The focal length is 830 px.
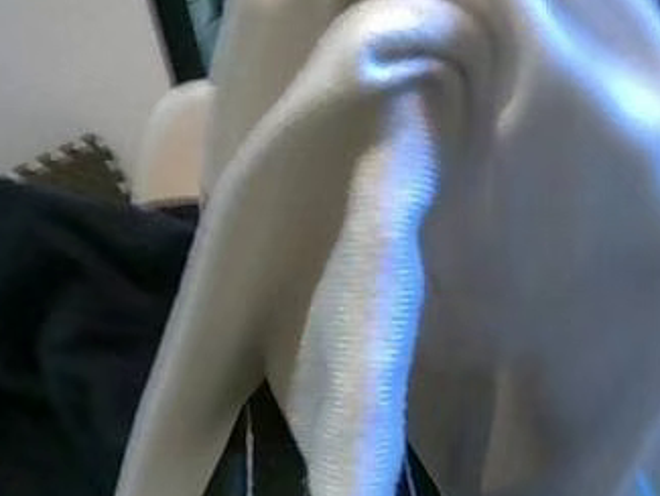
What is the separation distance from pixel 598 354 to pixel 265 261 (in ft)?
0.141

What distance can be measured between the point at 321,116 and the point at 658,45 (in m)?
0.037

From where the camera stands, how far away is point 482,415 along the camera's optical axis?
10.4 centimetres

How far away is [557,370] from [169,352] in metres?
0.045

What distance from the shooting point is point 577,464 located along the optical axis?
107mm

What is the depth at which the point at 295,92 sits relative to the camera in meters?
0.072

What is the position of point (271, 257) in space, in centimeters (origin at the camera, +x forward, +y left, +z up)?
(7.9, 0.6, -0.1)

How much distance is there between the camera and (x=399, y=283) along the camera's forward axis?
0.066 m

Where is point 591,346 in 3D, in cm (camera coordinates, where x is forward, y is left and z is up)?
(9.7, -3.0, -1.1)

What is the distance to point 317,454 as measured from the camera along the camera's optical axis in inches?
2.67

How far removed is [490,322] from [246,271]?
0.029m

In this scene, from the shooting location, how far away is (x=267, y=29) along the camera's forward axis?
0.291ft

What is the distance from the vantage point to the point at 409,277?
67mm

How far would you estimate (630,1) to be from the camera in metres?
0.083

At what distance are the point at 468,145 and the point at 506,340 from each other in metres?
0.028

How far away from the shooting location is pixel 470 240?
84mm

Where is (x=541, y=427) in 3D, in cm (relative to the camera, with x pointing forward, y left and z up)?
(10.4, -2.6, -2.2)

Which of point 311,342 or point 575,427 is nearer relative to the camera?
point 311,342
